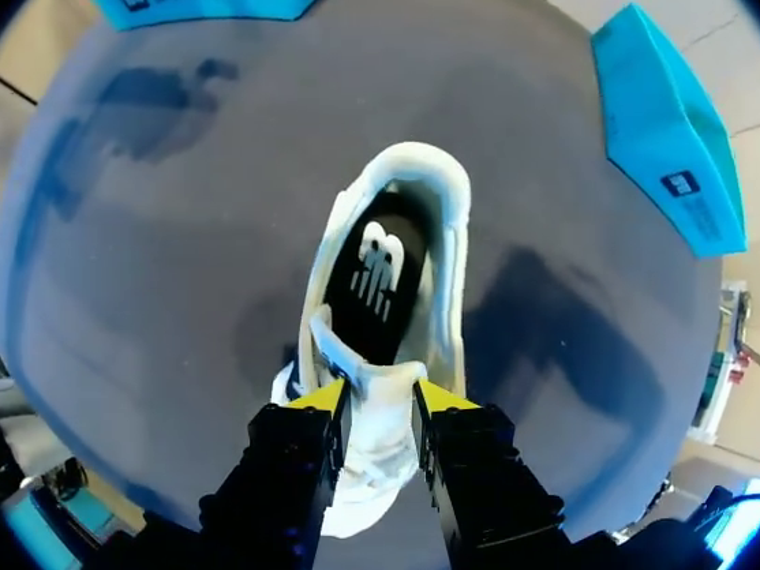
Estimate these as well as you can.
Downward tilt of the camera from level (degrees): 83
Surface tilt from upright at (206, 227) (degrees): 90
